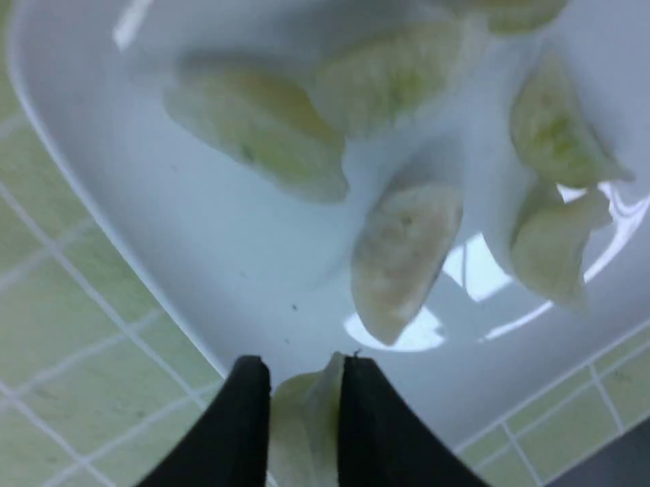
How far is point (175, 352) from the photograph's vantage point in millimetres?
212

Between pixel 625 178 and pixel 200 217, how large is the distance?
16.6cm

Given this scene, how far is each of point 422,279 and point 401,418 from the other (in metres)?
0.125

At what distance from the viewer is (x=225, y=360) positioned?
0.202 meters

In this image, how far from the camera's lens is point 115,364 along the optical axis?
207 millimetres

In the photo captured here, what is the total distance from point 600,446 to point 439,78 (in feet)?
0.685

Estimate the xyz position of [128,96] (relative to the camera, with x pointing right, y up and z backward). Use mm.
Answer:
(-57, 43, -176)

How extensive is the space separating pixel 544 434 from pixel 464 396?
2.42 inches

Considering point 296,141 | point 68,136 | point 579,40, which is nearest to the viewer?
point 68,136

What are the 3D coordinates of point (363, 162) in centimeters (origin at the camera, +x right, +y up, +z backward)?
(1.3, 2.8, -21.1)

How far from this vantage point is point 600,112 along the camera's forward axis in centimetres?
23.8

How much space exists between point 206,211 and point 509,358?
0.143 meters

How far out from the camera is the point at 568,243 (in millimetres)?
232

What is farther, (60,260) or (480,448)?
(480,448)

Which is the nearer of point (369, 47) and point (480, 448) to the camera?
point (369, 47)

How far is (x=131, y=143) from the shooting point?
0.589ft

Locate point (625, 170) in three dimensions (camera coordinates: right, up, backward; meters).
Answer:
(0.114, 0.028, -0.241)

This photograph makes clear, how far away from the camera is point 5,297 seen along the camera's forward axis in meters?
0.189

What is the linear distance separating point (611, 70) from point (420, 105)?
0.084 metres

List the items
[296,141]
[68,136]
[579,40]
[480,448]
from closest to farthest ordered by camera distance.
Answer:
[68,136] → [296,141] → [579,40] → [480,448]

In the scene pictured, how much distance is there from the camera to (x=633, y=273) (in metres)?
0.267

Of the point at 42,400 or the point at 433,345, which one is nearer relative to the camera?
the point at 42,400

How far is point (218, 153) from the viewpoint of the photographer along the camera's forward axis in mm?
192
